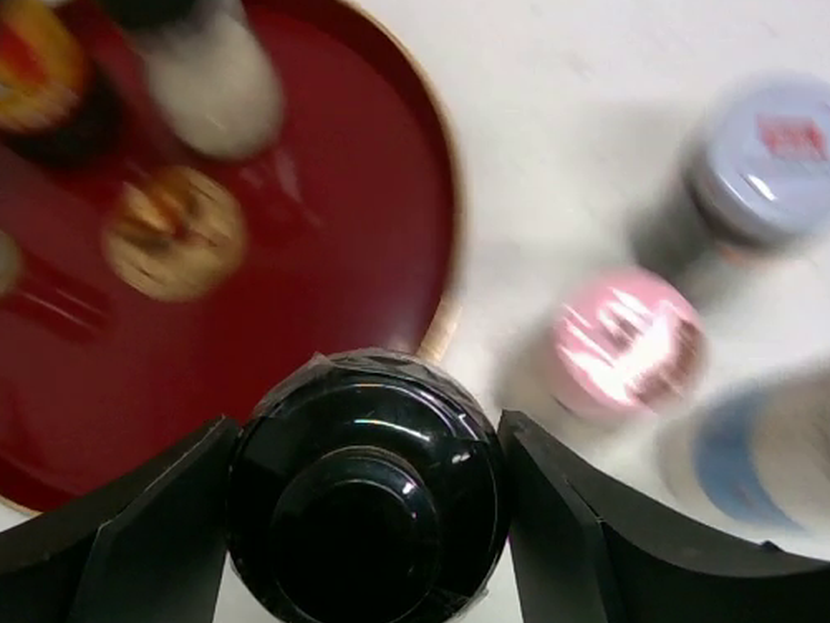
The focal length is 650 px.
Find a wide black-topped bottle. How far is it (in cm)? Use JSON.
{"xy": [371, 496], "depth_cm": 11.1}
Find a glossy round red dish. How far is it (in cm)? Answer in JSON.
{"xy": [43, 415], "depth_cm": 32.1}
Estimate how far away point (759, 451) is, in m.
0.210
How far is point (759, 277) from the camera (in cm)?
32.0
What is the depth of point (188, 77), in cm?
28.9
